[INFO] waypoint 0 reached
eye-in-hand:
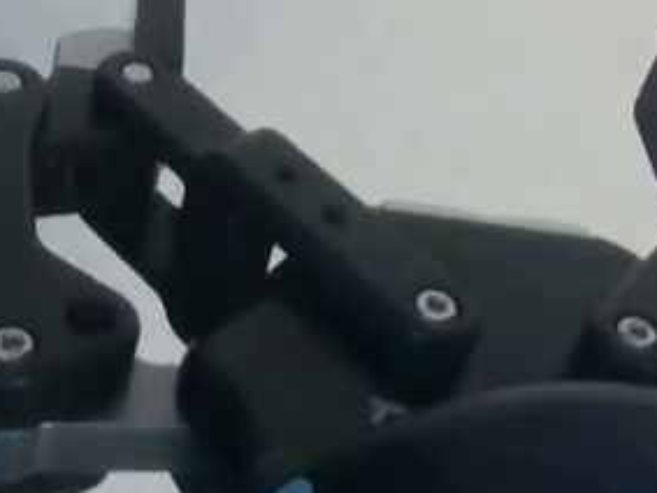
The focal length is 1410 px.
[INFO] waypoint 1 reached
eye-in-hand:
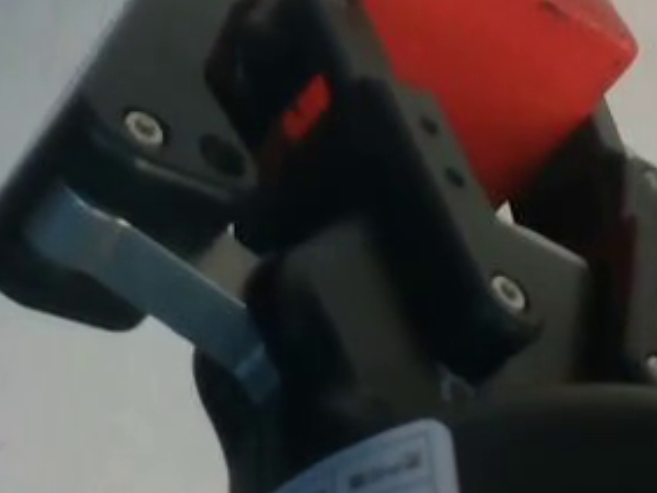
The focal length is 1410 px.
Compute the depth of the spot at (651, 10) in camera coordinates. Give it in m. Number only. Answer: 0.448
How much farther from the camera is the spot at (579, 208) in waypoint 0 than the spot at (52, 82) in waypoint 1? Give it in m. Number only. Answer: 0.091
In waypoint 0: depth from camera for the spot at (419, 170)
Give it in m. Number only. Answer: 0.480
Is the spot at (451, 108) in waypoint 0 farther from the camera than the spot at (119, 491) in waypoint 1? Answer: No
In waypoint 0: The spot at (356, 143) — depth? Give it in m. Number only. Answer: 0.468
